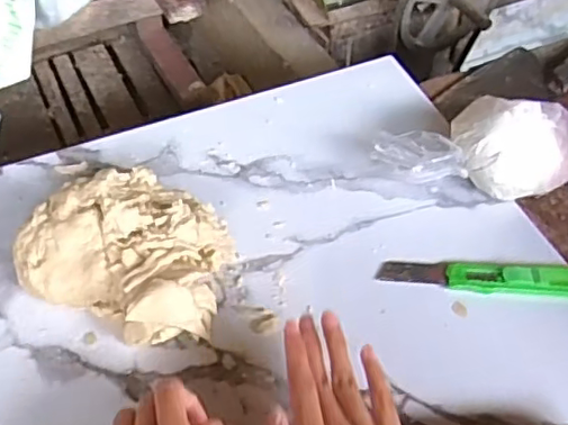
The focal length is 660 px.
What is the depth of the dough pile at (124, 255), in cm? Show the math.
Edge pixels: (30, 216), (217, 310)
True span ≈ 16.0 cm
Apparent span = √((217 − 30)² + (310 − 216)²) = 209 px
Depth = focal length × true span ÷ apparent span = 660 × 16.0 ÷ 209 = 50.5 cm
